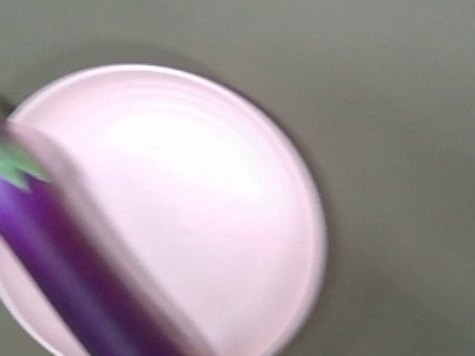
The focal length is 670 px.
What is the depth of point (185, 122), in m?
0.380
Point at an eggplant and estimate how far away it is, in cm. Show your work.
Pixel: (9, 188)
Edge pixels: (45, 297), (100, 253)
Size in pixels = √((100 - 45)² + (297 - 253)²) = 70 px
True size ≈ 3.6 cm
Distance = focal length × true size / size in pixels = 670 × 3.6 / 70 = 34.5 cm
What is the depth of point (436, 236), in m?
0.398
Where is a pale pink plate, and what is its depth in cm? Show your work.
Pixel: (200, 188)
Edge pixels: (103, 68), (296, 327)
Size in pixels = √((296 - 103)² + (327 - 68)²) = 323 px
True size ≈ 18.4 cm
Distance = focal length × true size / size in pixels = 670 × 18.4 / 323 = 38.2 cm
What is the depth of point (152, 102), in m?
0.377
